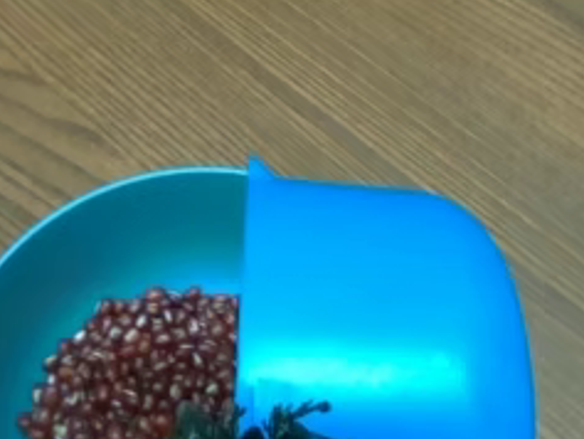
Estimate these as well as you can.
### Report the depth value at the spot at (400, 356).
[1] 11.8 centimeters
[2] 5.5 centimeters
1

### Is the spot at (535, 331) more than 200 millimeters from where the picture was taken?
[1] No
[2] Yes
2

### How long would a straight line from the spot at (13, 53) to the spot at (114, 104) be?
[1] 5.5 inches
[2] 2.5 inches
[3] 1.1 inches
2

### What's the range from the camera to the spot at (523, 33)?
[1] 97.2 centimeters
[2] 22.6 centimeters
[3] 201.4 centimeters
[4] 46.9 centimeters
4

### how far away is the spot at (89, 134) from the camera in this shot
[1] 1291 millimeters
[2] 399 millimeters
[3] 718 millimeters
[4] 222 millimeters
2

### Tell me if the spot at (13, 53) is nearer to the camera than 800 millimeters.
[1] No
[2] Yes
2

